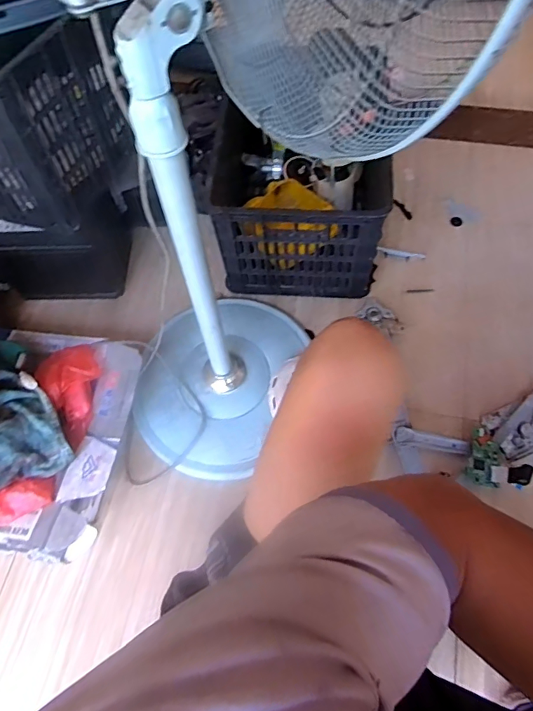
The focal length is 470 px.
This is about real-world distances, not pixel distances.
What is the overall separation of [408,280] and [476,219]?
22.5 centimetres

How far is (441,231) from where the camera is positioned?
1.059m

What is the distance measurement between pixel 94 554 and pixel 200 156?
2.717ft

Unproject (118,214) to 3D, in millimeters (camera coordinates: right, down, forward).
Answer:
(-311, -296, 979)

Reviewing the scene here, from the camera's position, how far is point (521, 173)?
1.051m

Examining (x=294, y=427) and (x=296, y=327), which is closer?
(x=294, y=427)

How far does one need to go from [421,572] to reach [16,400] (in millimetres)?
736

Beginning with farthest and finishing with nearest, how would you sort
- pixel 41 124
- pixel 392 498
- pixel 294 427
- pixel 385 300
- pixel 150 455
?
pixel 385 300 → pixel 150 455 → pixel 41 124 → pixel 294 427 → pixel 392 498

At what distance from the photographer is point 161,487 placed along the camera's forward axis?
0.884 m

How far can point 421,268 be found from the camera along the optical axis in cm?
103.3

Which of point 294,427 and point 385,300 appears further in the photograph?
point 385,300

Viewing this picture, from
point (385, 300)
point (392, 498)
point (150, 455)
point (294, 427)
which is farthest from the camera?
point (385, 300)

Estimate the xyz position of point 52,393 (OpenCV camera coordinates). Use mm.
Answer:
(-364, 64, 794)

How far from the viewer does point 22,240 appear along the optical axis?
95.0cm

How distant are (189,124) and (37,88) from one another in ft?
1.339

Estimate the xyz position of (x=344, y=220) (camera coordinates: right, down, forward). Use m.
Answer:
(0.137, -0.236, 0.816)

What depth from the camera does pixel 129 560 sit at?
2.767 ft

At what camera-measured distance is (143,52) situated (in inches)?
15.08

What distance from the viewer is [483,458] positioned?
83.4 centimetres

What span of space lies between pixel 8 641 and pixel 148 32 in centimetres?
90.8

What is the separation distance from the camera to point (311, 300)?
1.016m

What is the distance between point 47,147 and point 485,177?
0.917 meters

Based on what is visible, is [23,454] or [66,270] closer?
[23,454]
